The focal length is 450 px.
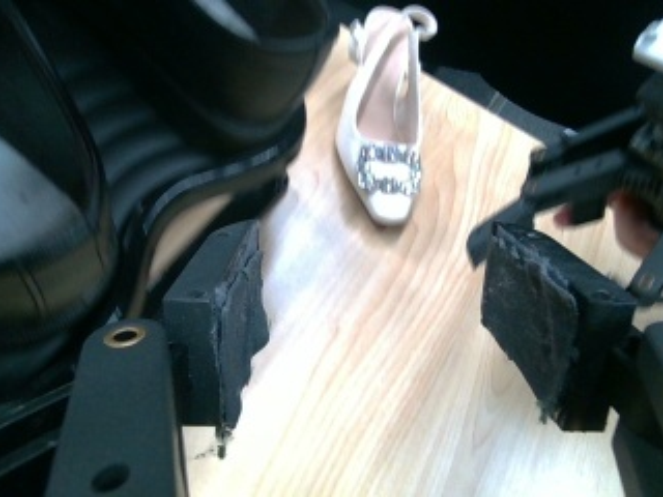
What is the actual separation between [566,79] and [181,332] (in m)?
1.474

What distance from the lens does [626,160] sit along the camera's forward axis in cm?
21.8

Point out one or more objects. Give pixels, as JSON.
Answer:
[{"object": "cream slingback shoe", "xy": [382, 135]}]

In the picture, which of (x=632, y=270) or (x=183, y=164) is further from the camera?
(x=632, y=270)

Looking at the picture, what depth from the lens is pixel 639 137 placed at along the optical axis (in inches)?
8.47

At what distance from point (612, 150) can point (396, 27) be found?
0.890 ft

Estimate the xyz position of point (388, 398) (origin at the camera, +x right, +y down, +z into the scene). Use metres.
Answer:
(0.041, 0.109, 0.325)

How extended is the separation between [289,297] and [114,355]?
0.927 ft

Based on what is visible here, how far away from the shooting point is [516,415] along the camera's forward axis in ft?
1.118

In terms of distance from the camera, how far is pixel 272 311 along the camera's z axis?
1.113 ft

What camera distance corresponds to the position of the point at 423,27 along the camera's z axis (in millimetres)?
445

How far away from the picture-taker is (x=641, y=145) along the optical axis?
0.213 meters

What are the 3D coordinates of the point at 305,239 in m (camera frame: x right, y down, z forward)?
(-0.022, -0.008, 0.378)

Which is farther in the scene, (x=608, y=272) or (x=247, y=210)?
(x=608, y=272)

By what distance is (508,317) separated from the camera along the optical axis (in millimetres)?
94

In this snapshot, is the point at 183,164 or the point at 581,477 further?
the point at 581,477

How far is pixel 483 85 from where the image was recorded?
57.34 inches

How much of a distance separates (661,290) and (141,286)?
0.236 m
